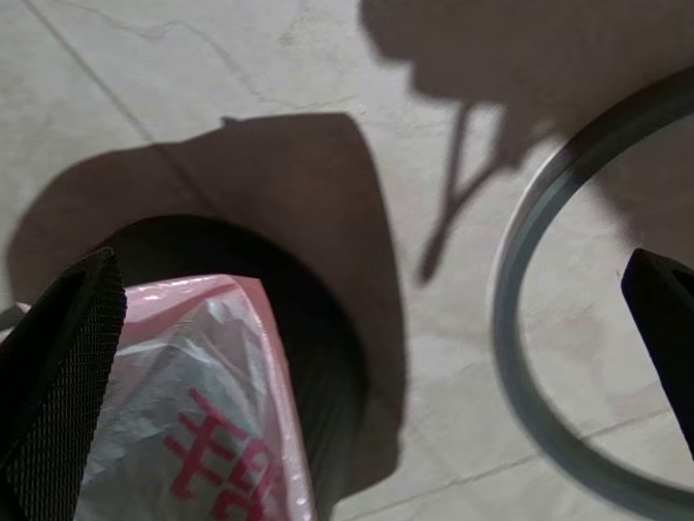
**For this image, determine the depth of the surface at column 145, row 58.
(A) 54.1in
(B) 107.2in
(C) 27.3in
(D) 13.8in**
D

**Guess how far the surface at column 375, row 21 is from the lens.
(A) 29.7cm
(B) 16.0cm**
A

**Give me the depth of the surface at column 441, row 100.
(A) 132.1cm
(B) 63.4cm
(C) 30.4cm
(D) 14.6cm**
C

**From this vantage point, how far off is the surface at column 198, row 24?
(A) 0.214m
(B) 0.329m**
B

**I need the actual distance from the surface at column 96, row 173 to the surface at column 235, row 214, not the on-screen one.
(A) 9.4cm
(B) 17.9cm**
A

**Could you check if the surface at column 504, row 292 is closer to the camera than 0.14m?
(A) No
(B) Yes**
A

